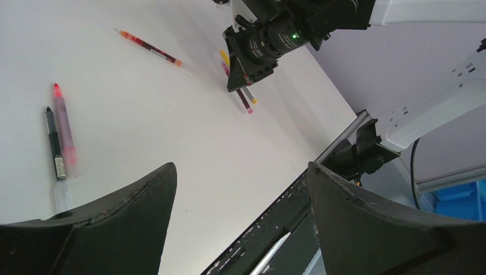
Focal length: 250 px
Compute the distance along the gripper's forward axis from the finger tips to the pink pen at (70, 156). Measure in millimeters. 101 mm
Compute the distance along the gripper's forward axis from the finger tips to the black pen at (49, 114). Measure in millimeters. 146 mm
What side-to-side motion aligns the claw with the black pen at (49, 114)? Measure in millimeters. 252 mm to the left
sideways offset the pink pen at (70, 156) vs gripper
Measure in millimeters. 221 mm to the left
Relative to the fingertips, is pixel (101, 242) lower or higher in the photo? lower
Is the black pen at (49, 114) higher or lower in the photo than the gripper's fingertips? higher
